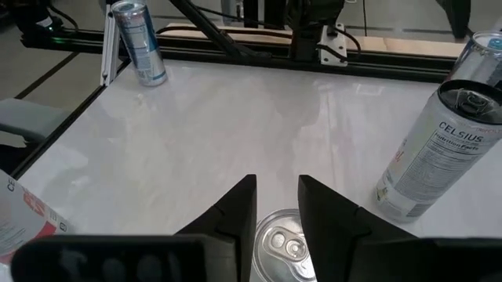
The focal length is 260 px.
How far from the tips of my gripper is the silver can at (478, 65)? 35.3 centimetres away.
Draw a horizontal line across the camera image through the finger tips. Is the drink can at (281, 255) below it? Yes.
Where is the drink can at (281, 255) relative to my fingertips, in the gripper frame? Go 0.5 centimetres right, 6.0 centimetres down and 2.1 centimetres forward.
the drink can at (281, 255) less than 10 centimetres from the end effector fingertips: Yes.
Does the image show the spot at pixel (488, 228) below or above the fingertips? In the image, the spot at pixel (488, 228) is below the fingertips.
